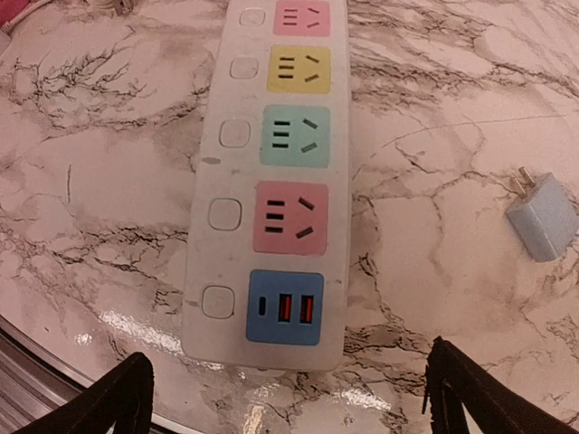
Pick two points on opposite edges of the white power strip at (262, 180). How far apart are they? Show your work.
Actual span: about 7.5 cm
Opposite edges: (196, 176), (348, 187)
Apparent span = sqrt((348 - 196)^2 + (187 - 176)^2) = 152 px
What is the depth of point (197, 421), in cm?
15.6
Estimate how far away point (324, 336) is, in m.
0.14
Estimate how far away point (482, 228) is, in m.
0.17
